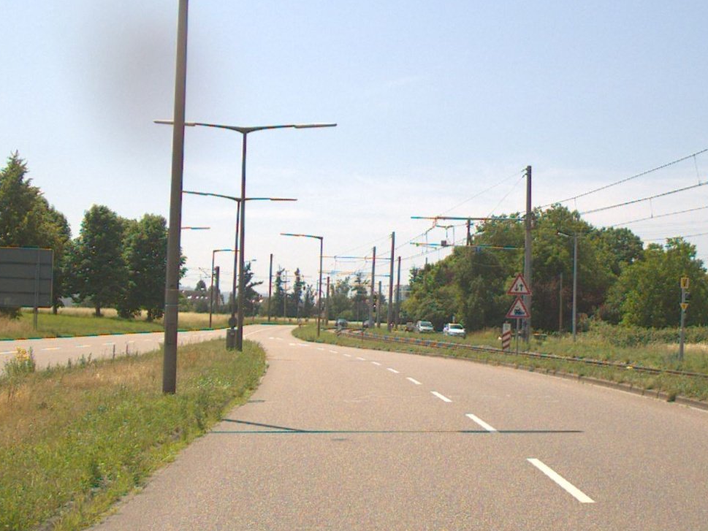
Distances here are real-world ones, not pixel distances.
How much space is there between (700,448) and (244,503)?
625 cm

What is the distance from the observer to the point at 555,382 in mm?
27094

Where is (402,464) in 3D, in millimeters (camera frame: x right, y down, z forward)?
(502, 1938, 11994)

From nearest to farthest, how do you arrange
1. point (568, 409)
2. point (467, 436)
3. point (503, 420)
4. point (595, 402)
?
point (467, 436)
point (503, 420)
point (568, 409)
point (595, 402)

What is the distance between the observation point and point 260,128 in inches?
1878

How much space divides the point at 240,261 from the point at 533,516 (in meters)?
39.3

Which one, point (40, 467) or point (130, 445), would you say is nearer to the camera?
point (40, 467)

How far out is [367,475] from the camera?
11.2 meters

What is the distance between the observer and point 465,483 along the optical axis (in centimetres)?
1066

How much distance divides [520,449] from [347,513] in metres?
4.69

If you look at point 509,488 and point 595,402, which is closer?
point 509,488

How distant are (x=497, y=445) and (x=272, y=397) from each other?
9.25 m

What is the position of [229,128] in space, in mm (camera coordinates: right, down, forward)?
(-5012, -5279, 47926)

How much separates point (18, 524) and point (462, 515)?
3.34 meters

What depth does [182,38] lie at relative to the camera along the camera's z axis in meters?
19.6

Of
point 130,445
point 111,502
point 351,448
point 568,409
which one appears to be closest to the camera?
point 111,502

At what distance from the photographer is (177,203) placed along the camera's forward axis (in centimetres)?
1947

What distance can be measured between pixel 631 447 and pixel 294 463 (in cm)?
411

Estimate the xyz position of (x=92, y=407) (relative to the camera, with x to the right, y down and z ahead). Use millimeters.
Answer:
(-3546, 1832, 15955)

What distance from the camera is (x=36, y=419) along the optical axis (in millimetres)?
14082

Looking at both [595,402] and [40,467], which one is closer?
[40,467]

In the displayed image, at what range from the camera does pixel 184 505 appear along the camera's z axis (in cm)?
931

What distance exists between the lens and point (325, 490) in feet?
33.6
